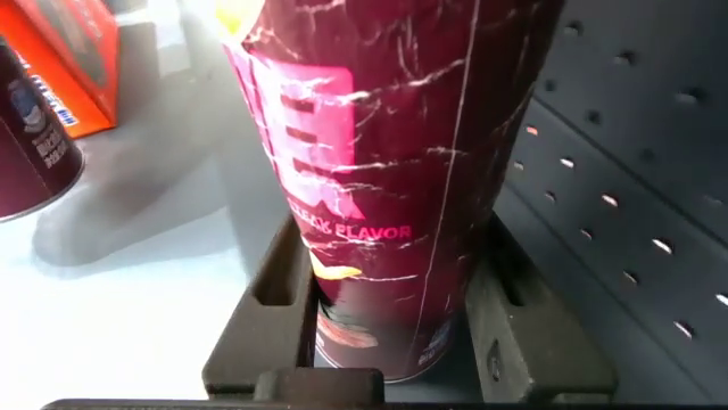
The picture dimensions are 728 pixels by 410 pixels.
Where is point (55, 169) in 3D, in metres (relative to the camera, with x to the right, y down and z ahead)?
(-0.148, -0.017, 0.177)

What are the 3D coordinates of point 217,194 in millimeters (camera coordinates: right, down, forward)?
(-86, -6, 221)

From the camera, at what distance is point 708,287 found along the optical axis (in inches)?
5.12

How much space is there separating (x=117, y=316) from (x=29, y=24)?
0.165m

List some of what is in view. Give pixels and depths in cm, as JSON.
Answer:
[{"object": "orange box", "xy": [68, 57], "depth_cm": 22.5}]

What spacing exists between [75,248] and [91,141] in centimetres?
9.1

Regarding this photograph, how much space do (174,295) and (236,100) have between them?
0.500 ft

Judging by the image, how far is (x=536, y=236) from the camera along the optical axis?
7.68 inches

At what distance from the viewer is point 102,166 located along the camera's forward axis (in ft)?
0.792

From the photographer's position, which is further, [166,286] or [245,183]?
[245,183]

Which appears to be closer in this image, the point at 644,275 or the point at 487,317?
the point at 487,317

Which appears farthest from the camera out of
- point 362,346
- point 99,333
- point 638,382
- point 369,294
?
point 99,333

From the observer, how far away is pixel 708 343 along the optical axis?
0.450 feet

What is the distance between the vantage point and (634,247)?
0.152m

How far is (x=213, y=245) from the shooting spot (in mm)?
200

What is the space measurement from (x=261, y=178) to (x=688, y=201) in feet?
0.661

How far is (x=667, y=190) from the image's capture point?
131 mm

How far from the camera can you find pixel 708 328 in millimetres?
135
